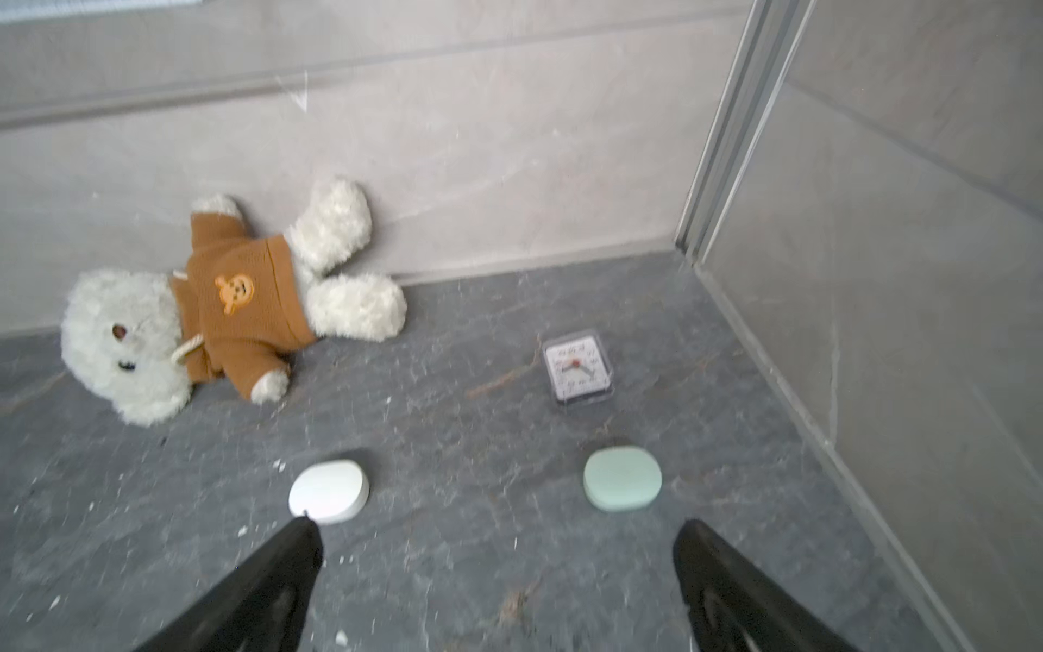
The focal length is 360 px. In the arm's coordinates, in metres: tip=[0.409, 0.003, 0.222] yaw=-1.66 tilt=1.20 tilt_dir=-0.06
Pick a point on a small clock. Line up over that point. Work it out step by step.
Small clock: at (573, 354)
Spot straight below the gripper: (516, 625)
Gap right in the image ≈ 0.065 m
Gap up in the image ≈ 0.198 m
Image right, in the arm's axes = (cos(yaw), sin(yaw)) = (cos(-1.66), sin(-1.66)) = (-0.089, -0.996)
Image up, in the arm's axes = (-sin(yaw), cos(yaw)) = (0.996, -0.089)
Move = gap right × image right + gap up × image up = 0.065 × (-0.089, -0.996) + 0.198 × (0.996, -0.089) = (0.191, -0.082) m
New position = tip + move = (0.409, 0.003) + (0.191, -0.082) = (0.600, -0.079) m
Distance to move = √(0.191² + (-0.082)²) = 0.208 m
Already lined up (within 0.02 m)? 0.208 ≥ 0.02, so no
